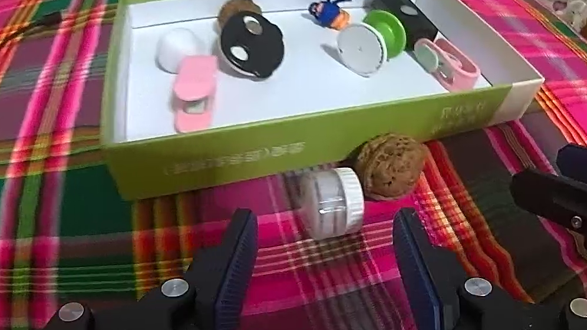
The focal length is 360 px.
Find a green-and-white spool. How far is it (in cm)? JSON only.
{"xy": [372, 40], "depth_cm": 20.3}
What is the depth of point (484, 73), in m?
0.244
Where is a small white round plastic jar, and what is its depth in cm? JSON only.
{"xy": [332, 203], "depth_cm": 13.0}
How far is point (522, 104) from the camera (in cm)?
20.7
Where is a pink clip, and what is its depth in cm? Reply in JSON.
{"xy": [194, 93], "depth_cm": 15.3}
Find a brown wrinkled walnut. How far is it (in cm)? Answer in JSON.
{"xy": [393, 165], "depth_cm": 14.7}
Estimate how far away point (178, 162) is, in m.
0.132
